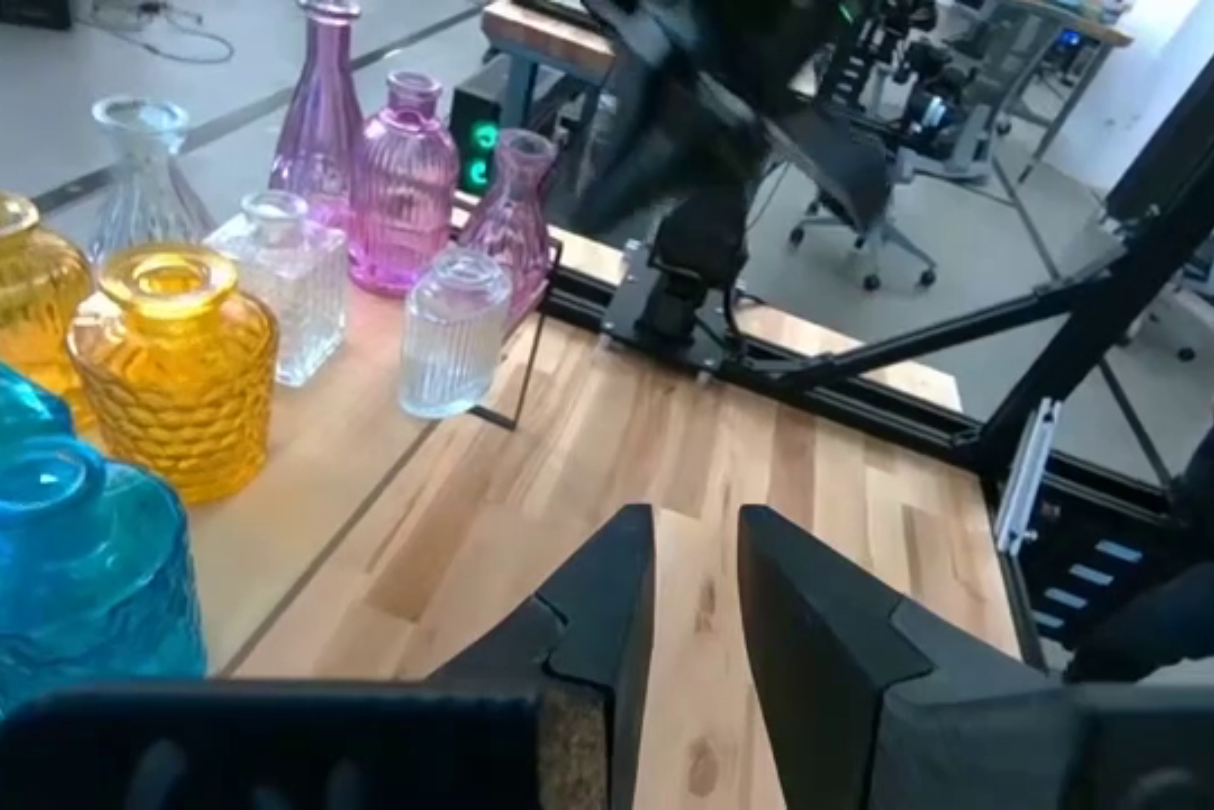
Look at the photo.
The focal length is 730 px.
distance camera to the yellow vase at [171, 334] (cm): 26.6
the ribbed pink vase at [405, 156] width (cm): 5.8
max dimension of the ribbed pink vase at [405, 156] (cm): 12.8
